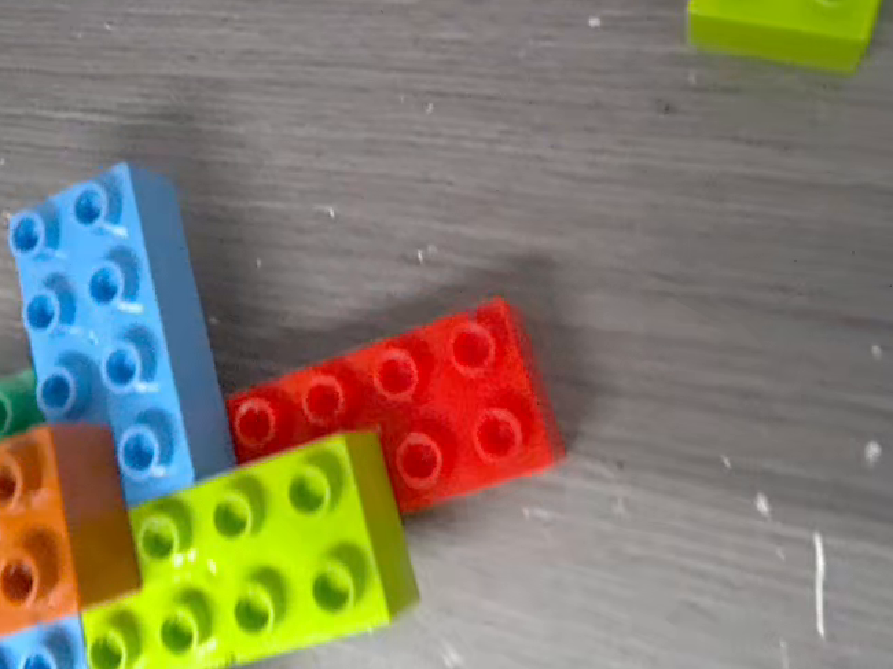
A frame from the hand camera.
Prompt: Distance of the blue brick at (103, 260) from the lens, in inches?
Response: Maybe 7.5 inches.

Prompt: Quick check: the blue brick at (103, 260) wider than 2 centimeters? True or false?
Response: True

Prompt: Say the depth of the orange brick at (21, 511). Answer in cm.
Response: Its depth is about 17.2 centimeters.

